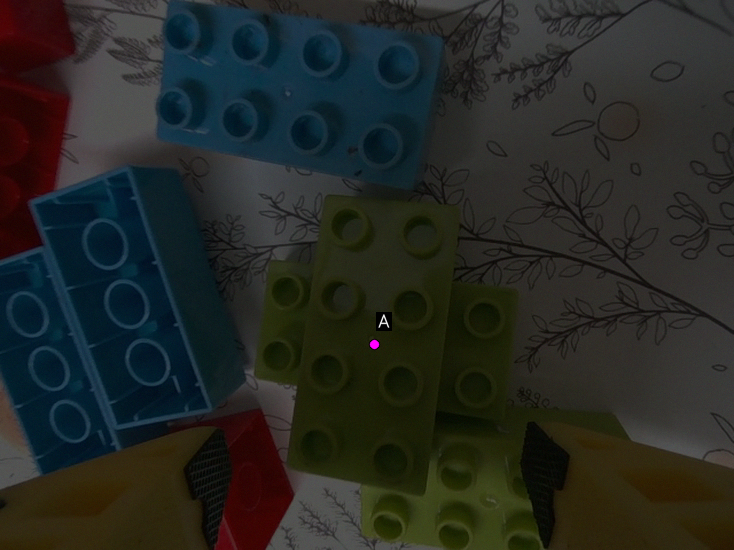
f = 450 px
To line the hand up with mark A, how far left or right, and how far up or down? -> 0 mm left and 16 mm up.
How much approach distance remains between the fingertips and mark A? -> 13 mm.
